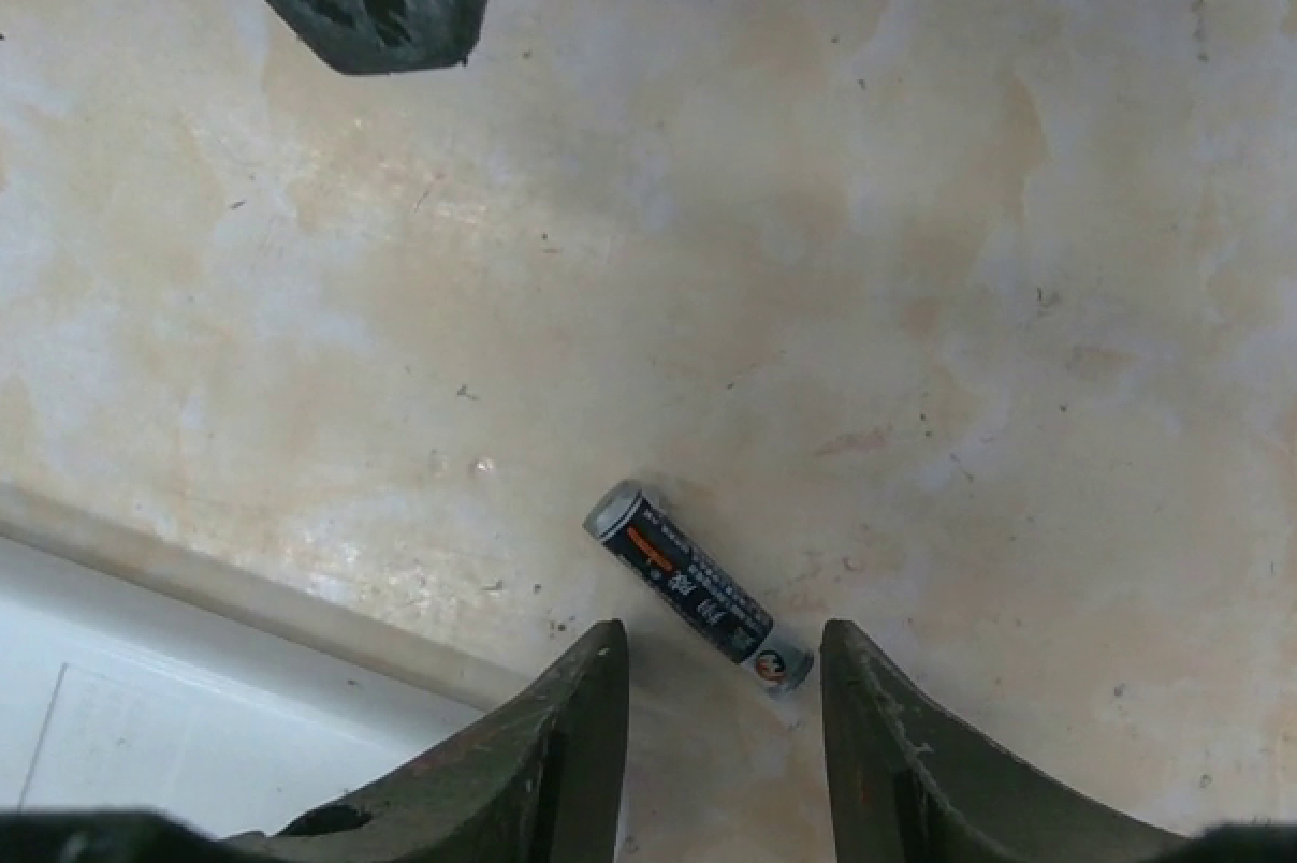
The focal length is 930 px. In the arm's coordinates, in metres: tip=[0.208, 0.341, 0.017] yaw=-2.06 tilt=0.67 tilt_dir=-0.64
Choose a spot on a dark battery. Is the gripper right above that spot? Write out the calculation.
Dark battery: pixel (698, 587)
Spot straight below the gripper: (725, 649)
Gap right in the picture ≈ -0.005 m
Gap up in the picture ≈ 0.012 m
Picture right, in the arm's axes = (cos(yaw), sin(yaw)) = (cos(-2.06), sin(-2.06)) = (-0.470, -0.883)
Picture up, in the arm's axes = (-sin(yaw), cos(yaw)) = (0.883, -0.470)
Move = gap right · picture right + gap up · picture up = -0.005 · (-0.470, -0.883) + 0.012 · (0.883, -0.470) = (0.013, -0.001) m
Goal = tip + move = (0.208, 0.341) + (0.013, -0.001) = (0.221, 0.340) m
Distance to move = √(0.013² + (-0.001)²) = 0.013 m
Lined up (within 0.02 m)? 0.013 < 0.02, so yes
